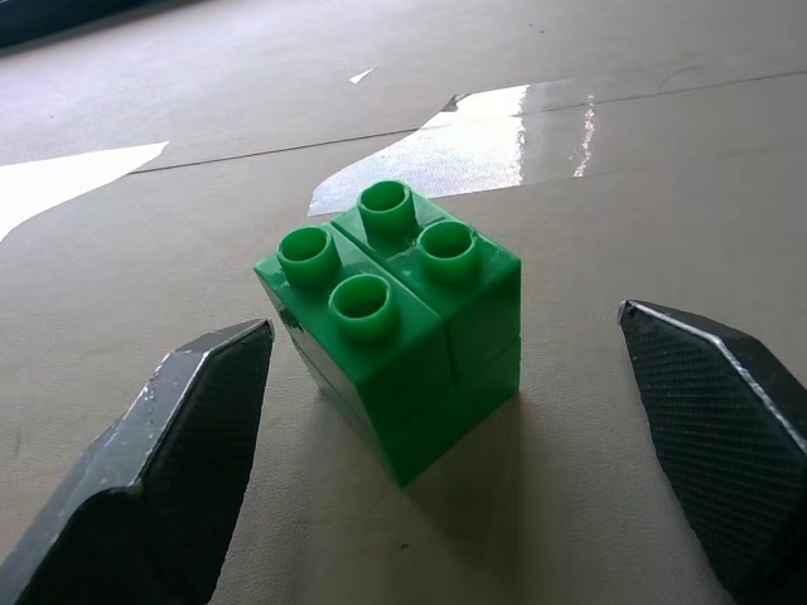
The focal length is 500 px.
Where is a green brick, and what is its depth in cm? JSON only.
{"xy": [469, 277], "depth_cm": 7.9}
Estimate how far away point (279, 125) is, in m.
0.22
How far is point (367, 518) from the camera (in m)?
0.09
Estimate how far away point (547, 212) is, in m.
0.14
